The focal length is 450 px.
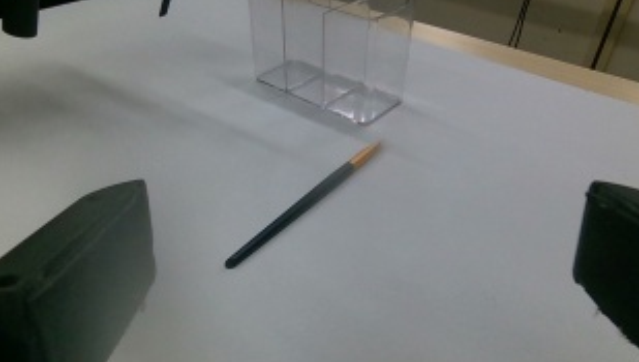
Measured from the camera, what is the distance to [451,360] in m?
0.198

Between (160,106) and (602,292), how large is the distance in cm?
35.1

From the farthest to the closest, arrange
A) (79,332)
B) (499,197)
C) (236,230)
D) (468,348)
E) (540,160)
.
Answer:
(540,160)
(499,197)
(236,230)
(468,348)
(79,332)

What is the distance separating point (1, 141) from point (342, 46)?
0.261 metres

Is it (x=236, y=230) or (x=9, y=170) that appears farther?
(x=9, y=170)

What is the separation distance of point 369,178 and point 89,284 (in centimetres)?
23.9

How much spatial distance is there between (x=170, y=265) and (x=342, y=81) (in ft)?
0.596

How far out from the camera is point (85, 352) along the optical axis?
6.8 cm

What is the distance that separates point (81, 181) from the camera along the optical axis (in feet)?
0.965

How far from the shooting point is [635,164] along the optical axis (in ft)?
1.012

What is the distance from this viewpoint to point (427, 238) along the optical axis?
25.5cm

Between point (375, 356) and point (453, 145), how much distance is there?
0.588 ft

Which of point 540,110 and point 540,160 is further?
point 540,110

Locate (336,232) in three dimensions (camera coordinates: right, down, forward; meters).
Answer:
(0.010, 0.029, 0.259)

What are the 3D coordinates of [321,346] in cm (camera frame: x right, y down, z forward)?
(0.1, 7.4, 20.4)

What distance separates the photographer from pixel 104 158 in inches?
12.32

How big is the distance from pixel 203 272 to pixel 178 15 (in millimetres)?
406

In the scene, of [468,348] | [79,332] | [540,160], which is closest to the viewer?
[79,332]

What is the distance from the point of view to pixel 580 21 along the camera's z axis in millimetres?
1329

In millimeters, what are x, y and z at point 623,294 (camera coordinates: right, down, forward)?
(51, 19, 75)

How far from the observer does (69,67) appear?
0.424 metres

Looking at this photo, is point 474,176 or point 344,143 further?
point 344,143

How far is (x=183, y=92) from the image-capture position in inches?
15.28
